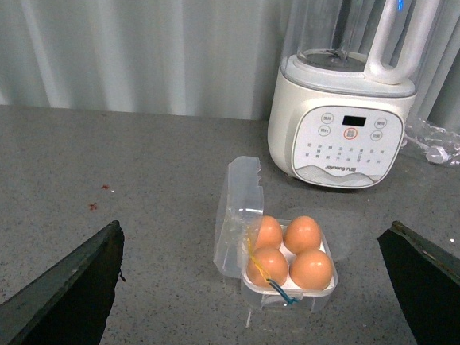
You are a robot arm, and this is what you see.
Query: From the wrist camera, does the smooth orange-brown oval egg near (302, 236) show up left or right of the gripper?
Result: right
Query: For the gripper to line up with the smooth orange-brown oval egg near (302, 236), what vertical move in the gripper frame is needed in centimeters?
Result: down: 17.3 cm
Query: what's the forward distance to the smooth orange-brown oval egg near (302, 236) from the fingertips along the gripper's axis
Use centimeters.
Result: 18.7 cm
